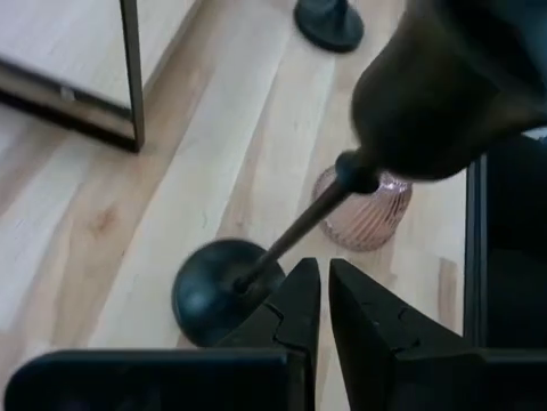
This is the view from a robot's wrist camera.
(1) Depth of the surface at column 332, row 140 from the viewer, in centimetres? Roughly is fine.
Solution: 30 centimetres.
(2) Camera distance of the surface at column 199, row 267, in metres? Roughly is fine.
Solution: 0.22 metres.
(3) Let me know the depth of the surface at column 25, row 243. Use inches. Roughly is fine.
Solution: 8 inches.
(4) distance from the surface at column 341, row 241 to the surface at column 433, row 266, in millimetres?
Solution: 81 millimetres.
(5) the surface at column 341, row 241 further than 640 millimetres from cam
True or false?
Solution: False.
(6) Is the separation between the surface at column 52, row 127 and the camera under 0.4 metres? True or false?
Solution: True.
